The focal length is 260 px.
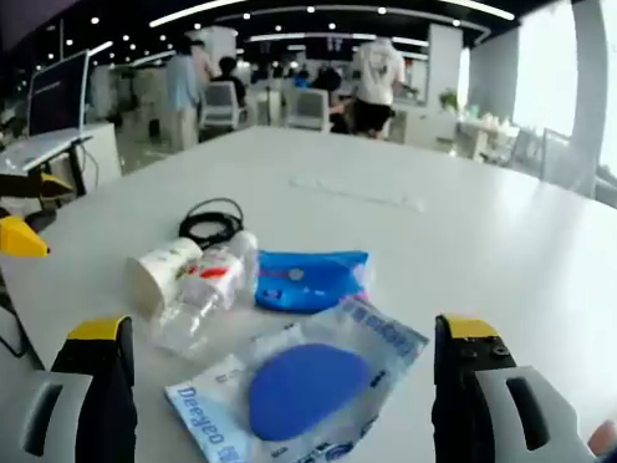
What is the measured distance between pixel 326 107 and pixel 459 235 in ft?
7.370

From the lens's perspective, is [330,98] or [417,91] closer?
[330,98]

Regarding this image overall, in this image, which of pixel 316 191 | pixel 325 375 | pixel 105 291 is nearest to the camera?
pixel 325 375

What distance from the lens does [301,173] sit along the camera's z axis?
2.160ft

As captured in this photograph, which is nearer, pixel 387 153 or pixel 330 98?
pixel 387 153

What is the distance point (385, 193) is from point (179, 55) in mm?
3179

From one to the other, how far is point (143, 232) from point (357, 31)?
5.718 metres

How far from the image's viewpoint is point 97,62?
3.093m

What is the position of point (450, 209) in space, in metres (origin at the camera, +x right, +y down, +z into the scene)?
(0.320, -0.041, 0.530)

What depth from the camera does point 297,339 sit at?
0.240 metres

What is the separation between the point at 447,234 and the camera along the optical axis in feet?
1.450

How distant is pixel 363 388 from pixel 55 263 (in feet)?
1.541

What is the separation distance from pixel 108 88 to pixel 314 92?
4.140 meters

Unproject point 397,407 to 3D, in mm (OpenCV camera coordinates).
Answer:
(84, 160, 190)

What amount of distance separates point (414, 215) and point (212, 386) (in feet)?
1.487

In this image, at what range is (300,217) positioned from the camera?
46.9cm

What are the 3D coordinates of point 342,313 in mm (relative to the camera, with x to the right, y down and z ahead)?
(37, 85, 265)

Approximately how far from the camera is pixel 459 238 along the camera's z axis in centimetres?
43.2

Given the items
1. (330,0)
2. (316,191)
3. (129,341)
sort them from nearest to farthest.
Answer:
(129,341), (316,191), (330,0)

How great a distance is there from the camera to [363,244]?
407 millimetres

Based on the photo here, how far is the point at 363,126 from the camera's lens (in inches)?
102.70

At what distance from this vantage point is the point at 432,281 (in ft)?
1.101
